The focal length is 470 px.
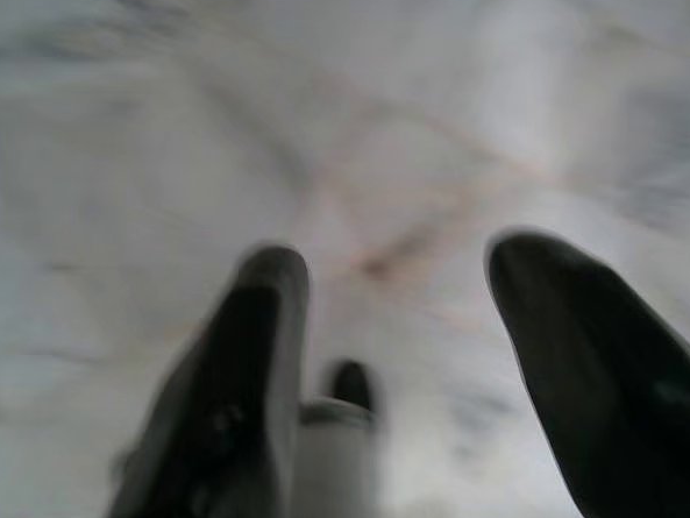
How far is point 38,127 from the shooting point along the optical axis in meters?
0.845

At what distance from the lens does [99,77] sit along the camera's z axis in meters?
0.844

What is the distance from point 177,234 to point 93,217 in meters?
0.158

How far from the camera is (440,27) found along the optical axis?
2.638 ft

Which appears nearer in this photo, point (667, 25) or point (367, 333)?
point (367, 333)

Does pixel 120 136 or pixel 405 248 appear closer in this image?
pixel 405 248

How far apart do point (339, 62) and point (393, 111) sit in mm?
134

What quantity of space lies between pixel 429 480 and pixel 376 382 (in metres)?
0.148

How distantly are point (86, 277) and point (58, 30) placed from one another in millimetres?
457

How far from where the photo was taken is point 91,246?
81.4cm

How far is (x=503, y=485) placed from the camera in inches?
24.91

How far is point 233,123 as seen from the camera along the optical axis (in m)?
0.811

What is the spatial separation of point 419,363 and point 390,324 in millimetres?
68

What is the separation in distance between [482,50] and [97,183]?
701mm

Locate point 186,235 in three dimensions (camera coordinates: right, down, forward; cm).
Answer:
(-26.5, -3.9, 79.4)

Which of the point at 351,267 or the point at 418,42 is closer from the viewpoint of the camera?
the point at 351,267

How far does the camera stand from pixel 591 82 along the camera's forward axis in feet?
2.567

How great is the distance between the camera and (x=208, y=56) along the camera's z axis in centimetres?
82.8

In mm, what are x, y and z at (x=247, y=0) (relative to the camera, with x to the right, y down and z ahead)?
(-173, -459, 836)

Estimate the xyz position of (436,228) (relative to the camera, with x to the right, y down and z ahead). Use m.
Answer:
(0.135, -0.044, 0.690)

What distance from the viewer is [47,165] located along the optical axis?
837 mm
